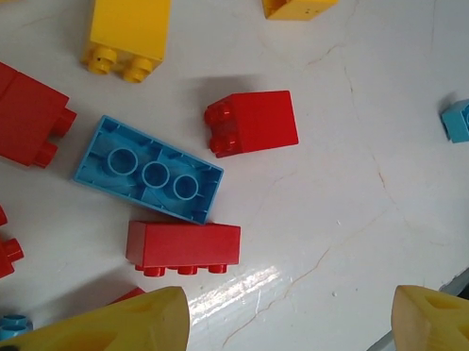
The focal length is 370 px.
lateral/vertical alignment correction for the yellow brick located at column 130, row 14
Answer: 2.8 inches to the left; 2.4 inches up
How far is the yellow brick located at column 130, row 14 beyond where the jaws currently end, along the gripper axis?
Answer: 4.3 inches
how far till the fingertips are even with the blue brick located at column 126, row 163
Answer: 3.4 inches
